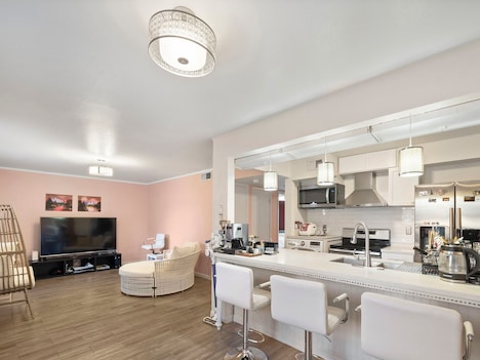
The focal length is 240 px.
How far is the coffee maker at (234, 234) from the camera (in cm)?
303.3
